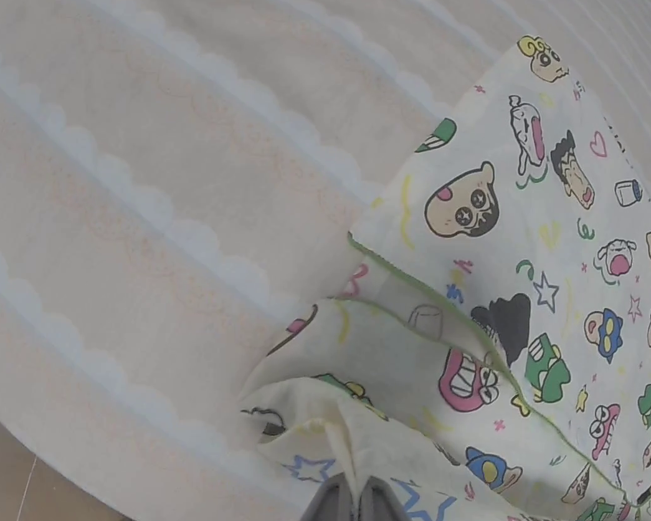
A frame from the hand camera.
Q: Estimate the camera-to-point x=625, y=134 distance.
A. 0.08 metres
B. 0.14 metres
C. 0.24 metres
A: C
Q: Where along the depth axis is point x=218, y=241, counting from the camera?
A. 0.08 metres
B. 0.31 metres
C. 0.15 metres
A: C
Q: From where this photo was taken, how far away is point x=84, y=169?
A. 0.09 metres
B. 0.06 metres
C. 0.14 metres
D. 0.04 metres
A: C
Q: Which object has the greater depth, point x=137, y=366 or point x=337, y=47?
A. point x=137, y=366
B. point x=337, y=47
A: B
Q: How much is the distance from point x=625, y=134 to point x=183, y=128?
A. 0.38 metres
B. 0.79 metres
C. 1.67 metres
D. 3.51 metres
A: A
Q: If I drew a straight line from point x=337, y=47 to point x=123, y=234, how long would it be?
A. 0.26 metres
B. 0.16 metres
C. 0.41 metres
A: B
